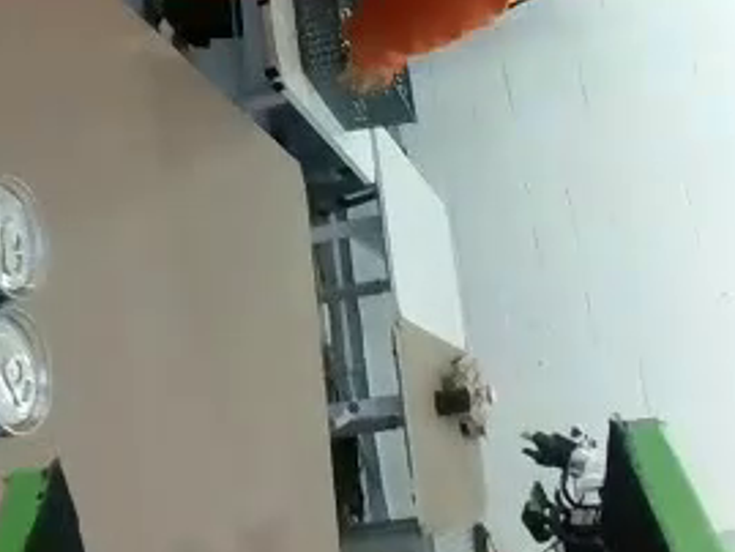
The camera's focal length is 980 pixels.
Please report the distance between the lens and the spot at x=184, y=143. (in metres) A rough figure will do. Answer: 1.0 m
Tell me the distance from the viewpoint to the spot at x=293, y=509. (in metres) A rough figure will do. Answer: 1.2 m
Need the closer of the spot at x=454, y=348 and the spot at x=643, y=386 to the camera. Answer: the spot at x=454, y=348
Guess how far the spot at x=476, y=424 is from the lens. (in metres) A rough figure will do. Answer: 3.7 m
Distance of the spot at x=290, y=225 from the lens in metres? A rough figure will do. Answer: 1.3 m
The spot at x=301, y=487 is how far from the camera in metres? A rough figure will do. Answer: 1.2 m
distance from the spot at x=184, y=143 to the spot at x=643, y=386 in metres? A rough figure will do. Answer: 3.9 m
